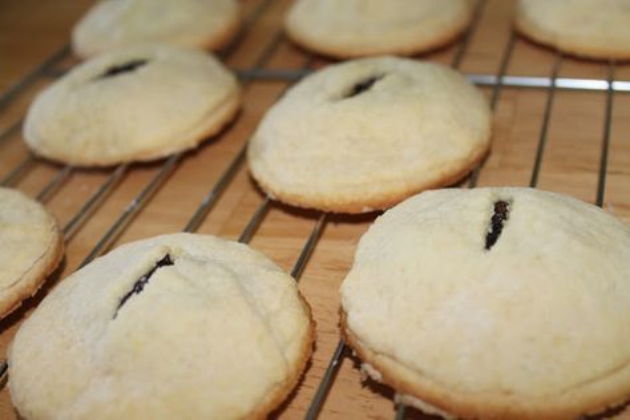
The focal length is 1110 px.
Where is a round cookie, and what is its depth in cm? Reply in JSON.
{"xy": [370, 134], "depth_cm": 30.8}
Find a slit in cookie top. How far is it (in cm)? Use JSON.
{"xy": [144, 281], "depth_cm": 27.0}
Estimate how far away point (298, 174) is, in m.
0.309
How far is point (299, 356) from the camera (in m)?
0.261
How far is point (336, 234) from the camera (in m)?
0.306
